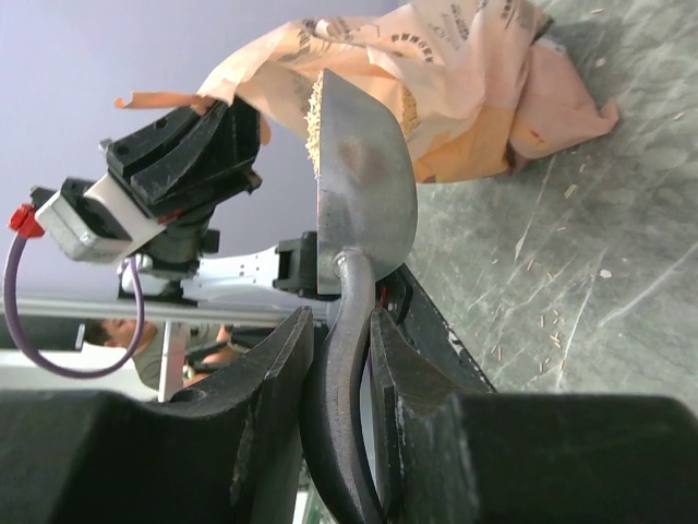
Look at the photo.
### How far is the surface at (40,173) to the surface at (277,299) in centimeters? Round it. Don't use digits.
Forty-eight centimetres

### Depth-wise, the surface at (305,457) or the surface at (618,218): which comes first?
The surface at (305,457)

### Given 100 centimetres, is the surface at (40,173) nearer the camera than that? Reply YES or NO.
YES

